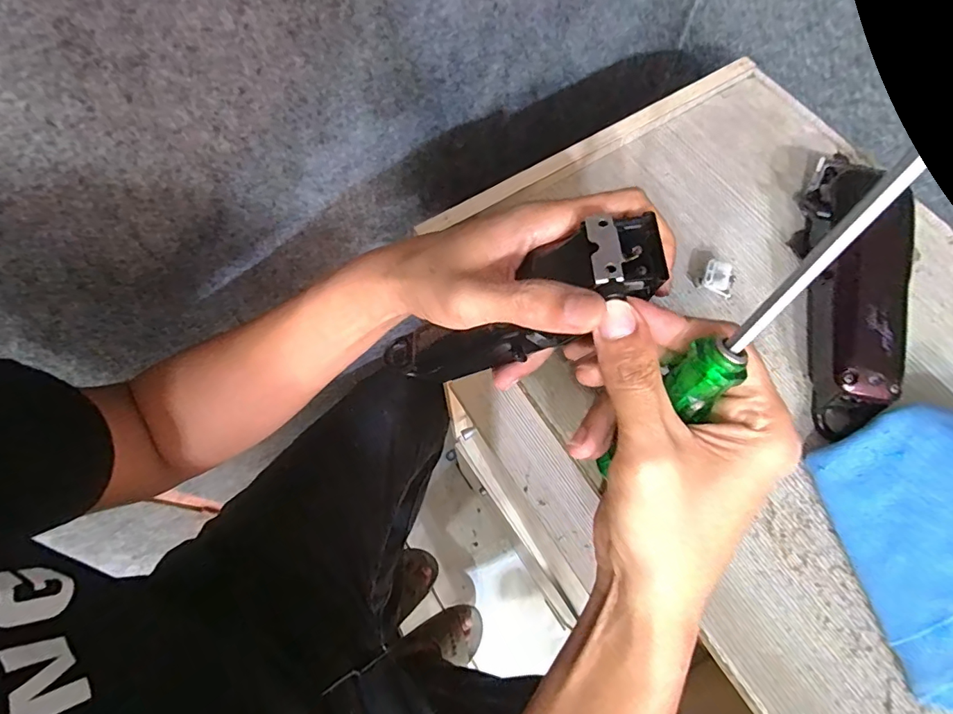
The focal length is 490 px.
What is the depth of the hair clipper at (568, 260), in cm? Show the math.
Edges: (391, 366), (658, 223)
Actual size ≈ 16.6 cm
Size in pixels = √((658 - 391)² + (366 - 223)²) = 303 px
Distance = focal length · actual size / size in pixels = 490 · 16.6 / 303 = 26.8 cm
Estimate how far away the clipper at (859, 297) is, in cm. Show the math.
Edges: (847, 156), (833, 442)
Actual size ≈ 16.8 cm
Size in pixels = √((847 - 833)² + (442 - 156)²) = 286 px
Distance = focal length · actual size / size in pixels = 490 · 16.8 / 286 = 28.8 cm
